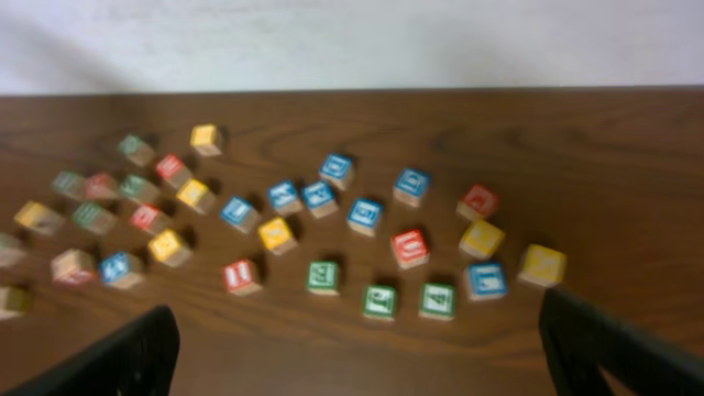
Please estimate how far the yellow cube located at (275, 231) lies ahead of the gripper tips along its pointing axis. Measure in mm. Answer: Roughly 287 millimetres ahead of the tips.
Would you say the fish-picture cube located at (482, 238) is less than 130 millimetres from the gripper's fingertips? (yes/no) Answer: No
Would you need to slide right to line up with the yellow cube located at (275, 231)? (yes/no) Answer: No
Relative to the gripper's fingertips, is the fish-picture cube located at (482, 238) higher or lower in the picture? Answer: The fish-picture cube located at (482, 238) is higher in the picture.
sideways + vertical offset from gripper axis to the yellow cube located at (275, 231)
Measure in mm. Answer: It's 86 millimetres left and 138 millimetres down.
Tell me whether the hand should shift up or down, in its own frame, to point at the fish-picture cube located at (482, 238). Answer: Move down.
